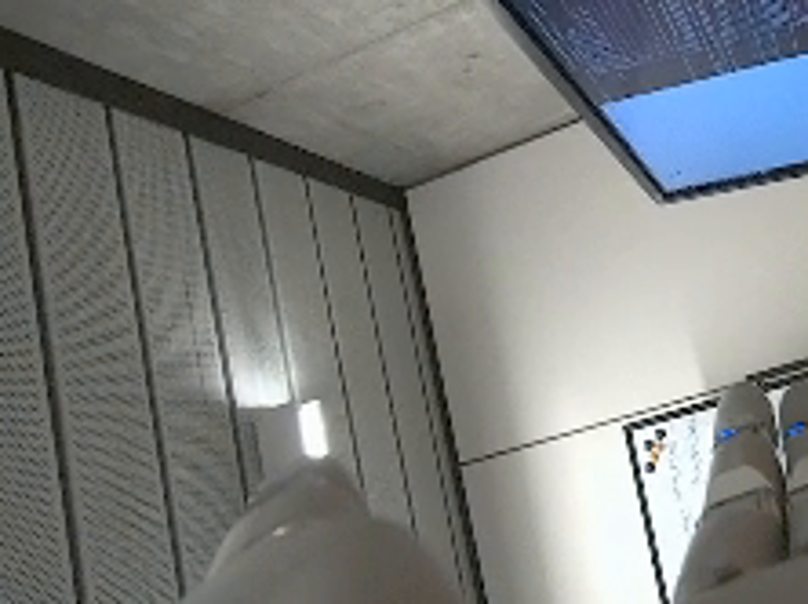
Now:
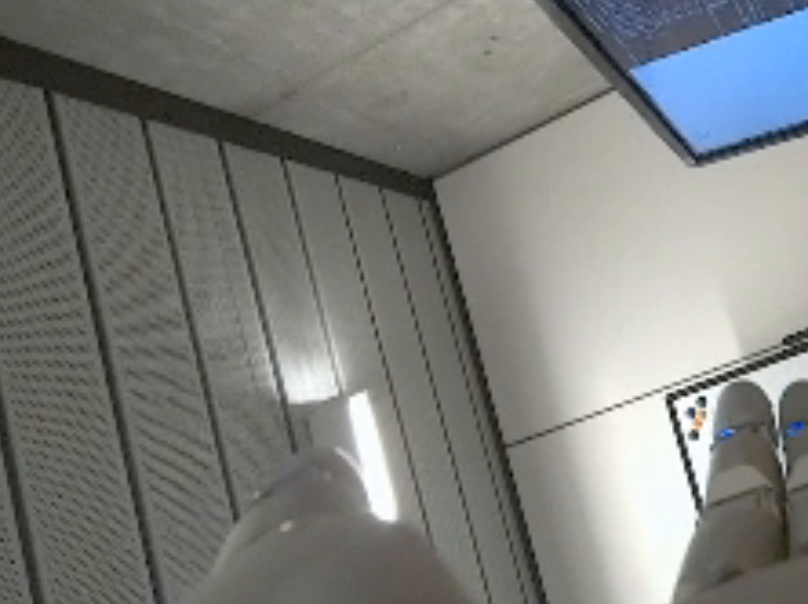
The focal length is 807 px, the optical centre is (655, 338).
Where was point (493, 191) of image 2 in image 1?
[464, 206]
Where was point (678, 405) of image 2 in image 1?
[636, 436]
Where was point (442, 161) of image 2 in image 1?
[415, 172]
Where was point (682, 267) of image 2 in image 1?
[650, 297]
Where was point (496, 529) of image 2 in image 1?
[444, 548]
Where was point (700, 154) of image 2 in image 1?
[669, 192]
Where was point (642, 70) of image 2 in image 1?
[613, 107]
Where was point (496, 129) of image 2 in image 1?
[473, 144]
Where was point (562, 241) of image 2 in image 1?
[531, 262]
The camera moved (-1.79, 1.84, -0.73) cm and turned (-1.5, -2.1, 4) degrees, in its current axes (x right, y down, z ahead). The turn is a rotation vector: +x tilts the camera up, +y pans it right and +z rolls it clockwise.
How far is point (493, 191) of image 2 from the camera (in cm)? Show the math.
In image 1: (464, 206)
Lens distortion: small, but non-square pixels can throw off triangulation
Depth by eye ~ 267.8 cm
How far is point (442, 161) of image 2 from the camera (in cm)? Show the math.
In image 1: (415, 172)
Lens distortion: small, but non-square pixels can throw off triangulation
Depth by eye ~ 265.2 cm
